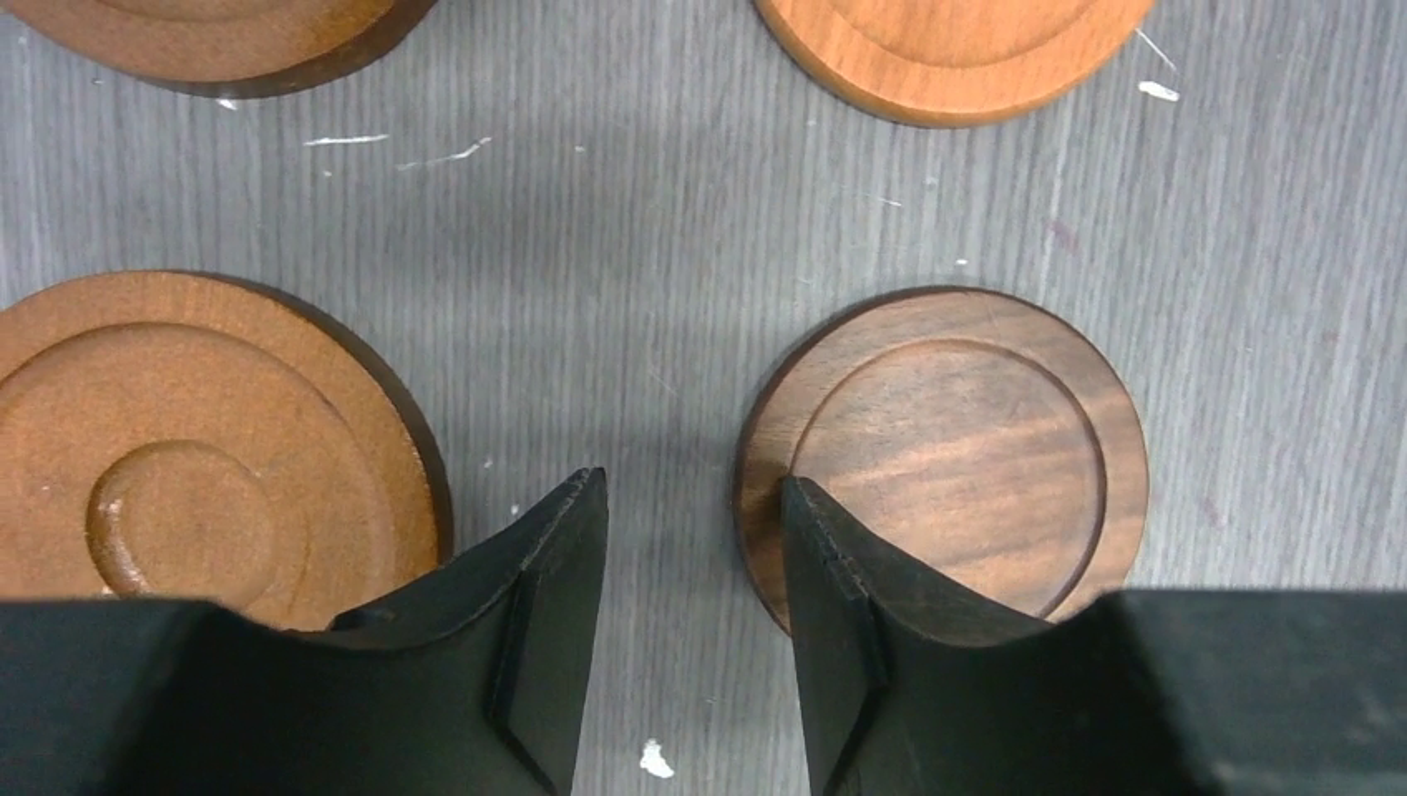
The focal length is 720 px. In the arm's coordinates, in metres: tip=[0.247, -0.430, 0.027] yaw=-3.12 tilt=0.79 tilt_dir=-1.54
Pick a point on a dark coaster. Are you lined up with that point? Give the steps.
Dark coaster: pixel (954, 448)
Going straight down, the gripper lands at: (692, 480)
Offset right in the picture ~ 0.056 m
Offset up in the picture ~ 0.008 m
Picture right, in the arm's axes = (cos(yaw), sin(yaw)) = (cos(-3.12), sin(-3.12)) = (-1.000, -0.022)
Picture up, in the arm's axes = (-sin(yaw), cos(yaw)) = (0.022, -1.000)
Move = offset right * picture right + offset up * picture up = 0.056 * (-1.000, -0.022) + 0.008 * (0.022, -1.000) = (-0.056, -0.009) m
Target = tip + move = (0.247, -0.430) + (-0.056, -0.009) = (0.191, -0.439) m
Distance to move = sqrt((-0.056)**2 + (-0.009)**2) = 0.057 m
Lined up (within 0.02 m)? 0.057 >= 0.02, so no
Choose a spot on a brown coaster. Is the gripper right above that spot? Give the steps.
Brown coaster: pixel (199, 448)
Going straight down, the gripper lands at: (692, 480)
Offset right in the picture ~ -0.104 m
Offset up in the picture ~ 0.007 m
Picture right, in the arm's axes = (cos(yaw), sin(yaw)) = (cos(-3.12), sin(-3.12)) = (-1.000, -0.022)
Picture up, in the arm's axes = (-sin(yaw), cos(yaw)) = (0.022, -1.000)
Move = offset right * picture right + offset up * picture up = -0.104 * (-1.000, -0.022) + 0.007 * (0.022, -1.000) = (0.104, -0.005) m
Target = tip + move = (0.247, -0.430) + (0.104, -0.005) = (0.351, -0.435) m
Distance to move = sqrt(0.104**2 + (-0.005)**2) = 0.104 m
Lined up (within 0.02 m)? 0.104 >= 0.02, so no
